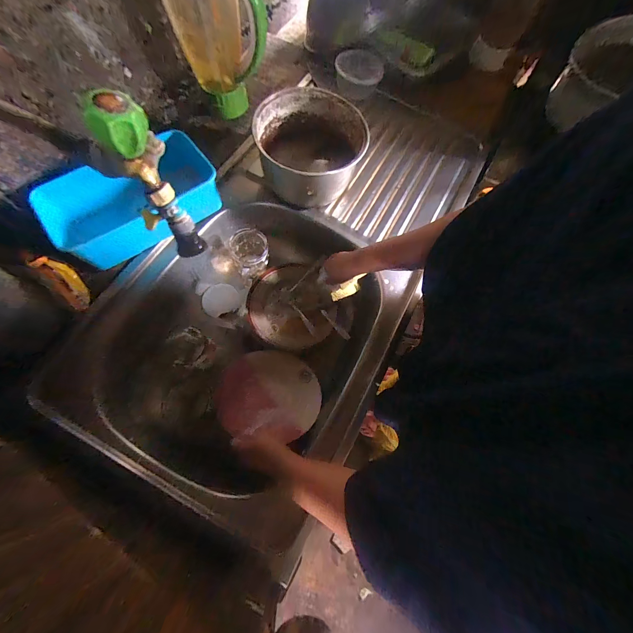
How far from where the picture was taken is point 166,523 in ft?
1.313

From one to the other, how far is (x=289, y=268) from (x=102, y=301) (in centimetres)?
36.3

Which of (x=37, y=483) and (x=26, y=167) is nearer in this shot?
(x=37, y=483)

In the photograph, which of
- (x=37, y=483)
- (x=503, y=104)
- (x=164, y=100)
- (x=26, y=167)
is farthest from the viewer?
(x=503, y=104)

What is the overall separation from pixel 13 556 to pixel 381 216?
679 millimetres

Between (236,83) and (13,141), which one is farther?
(236,83)

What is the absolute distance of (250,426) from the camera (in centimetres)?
49.8

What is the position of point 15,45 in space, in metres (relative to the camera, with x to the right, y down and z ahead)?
(-0.421, -0.379, 0.382)

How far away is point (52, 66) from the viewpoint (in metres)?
0.423

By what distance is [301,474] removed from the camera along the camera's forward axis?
36.2 cm

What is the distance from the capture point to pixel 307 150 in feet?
1.969

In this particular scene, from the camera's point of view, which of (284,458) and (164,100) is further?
(164,100)

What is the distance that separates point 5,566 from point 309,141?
0.720m

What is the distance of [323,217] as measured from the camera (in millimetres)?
583

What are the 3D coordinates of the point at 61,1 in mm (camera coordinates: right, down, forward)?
(-375, -461, 401)

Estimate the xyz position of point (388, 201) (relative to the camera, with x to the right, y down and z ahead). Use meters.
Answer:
(0.161, -0.257, 0.610)

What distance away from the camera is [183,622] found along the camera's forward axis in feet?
0.971

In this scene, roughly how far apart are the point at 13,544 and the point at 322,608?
1176 mm

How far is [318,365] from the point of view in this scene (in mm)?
608

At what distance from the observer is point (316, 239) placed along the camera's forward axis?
672 millimetres

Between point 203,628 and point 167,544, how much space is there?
0.114m

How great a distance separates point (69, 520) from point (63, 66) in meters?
0.636

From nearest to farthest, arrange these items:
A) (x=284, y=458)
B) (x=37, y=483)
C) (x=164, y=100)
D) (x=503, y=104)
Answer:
(x=37, y=483) < (x=284, y=458) < (x=164, y=100) < (x=503, y=104)
